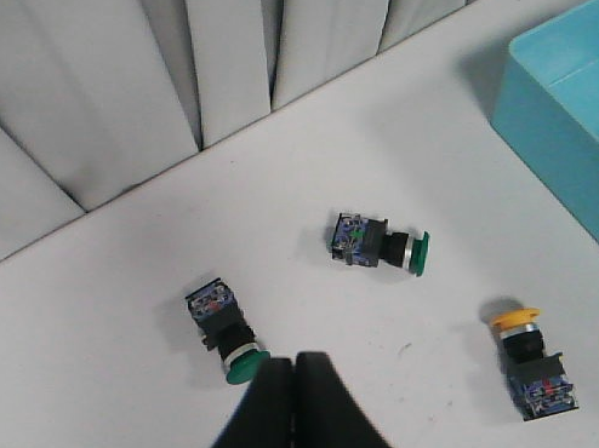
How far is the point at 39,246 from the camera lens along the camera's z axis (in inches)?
19.74

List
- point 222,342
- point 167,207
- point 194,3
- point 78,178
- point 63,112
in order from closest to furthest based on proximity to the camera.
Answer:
1. point 194,3
2. point 63,112
3. point 222,342
4. point 78,178
5. point 167,207

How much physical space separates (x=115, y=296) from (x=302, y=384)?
0.419 metres

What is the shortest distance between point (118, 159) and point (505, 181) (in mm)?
329

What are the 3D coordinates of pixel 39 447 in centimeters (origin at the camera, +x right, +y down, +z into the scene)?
(-18.9, 16.3, 44.3)

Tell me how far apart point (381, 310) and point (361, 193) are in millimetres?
106

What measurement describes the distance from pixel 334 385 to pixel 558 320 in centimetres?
43.4

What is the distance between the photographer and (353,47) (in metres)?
0.532

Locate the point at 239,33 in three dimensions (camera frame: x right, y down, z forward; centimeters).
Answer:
(-4.1, -13.1, 40.7)

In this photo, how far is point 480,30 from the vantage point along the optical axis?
584mm

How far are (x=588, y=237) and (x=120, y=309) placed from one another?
15.36 inches

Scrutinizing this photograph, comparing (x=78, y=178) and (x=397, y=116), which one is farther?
(x=397, y=116)

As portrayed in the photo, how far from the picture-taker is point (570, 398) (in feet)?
1.380

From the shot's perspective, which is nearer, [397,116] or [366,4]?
[366,4]

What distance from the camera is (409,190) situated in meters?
0.524

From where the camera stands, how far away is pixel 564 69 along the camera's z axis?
0.537 meters

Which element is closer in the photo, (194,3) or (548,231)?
(194,3)

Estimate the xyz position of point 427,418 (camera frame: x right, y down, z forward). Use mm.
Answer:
(96, 146, 449)

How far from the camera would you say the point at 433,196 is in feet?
1.707

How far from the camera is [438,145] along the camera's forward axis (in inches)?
21.24

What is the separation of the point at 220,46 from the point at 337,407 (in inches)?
14.26

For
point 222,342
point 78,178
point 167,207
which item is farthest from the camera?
point 167,207

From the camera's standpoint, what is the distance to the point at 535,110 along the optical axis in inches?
18.65
